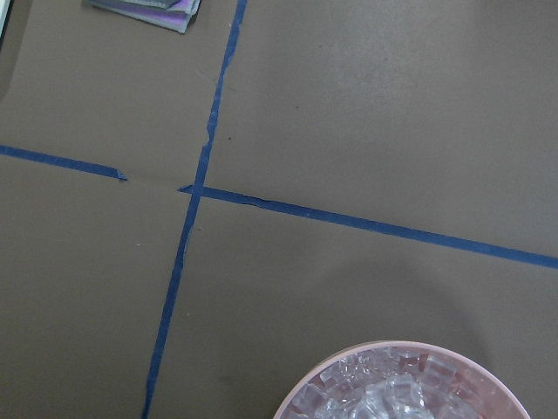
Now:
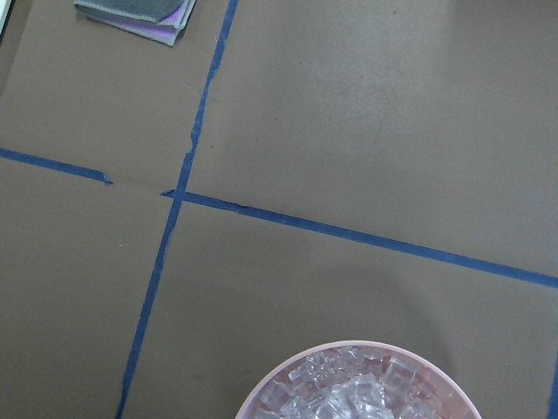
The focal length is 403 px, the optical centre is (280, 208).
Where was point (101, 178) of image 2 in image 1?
[115, 175]
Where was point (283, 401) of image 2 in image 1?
[317, 403]
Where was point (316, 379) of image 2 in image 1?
[349, 380]
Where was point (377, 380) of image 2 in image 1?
[415, 379]
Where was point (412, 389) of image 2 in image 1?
[452, 389]
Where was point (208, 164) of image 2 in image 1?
[226, 157]
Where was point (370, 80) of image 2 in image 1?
[395, 63]
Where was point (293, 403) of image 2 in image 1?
[327, 406]
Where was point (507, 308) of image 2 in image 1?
[547, 300]
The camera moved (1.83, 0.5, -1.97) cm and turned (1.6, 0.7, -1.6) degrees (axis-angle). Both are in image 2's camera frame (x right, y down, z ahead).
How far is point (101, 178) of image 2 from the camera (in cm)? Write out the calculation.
In image 1: (115, 175)
Lens distortion: small
With the camera's turn undone = (115, 175) rotated by (-1.6, -0.7, 1.6) degrees = (110, 181)
Disparity in x = 110 - 101 = 9 px, too small to triangulate
Depth ≈ 43.1 cm
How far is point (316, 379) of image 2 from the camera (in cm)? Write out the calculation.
In image 1: (349, 380)
Lens distortion: small
With the camera's turn undone = (349, 380) rotated by (-1.6, -0.7, 1.6) degrees = (340, 395)
Disparity in x = 340 - 316 = 24 px
Pixels from centre = 340 - 280 = 60 px
Depth = (focal length × move right - pixels from centre × move ahead) / disparity = (403 × 1.83 - 60 × (-1.97)) / 24 = (737.49 - (-118.2)) / 24 = 855.69 / 24 = 35.7 cm
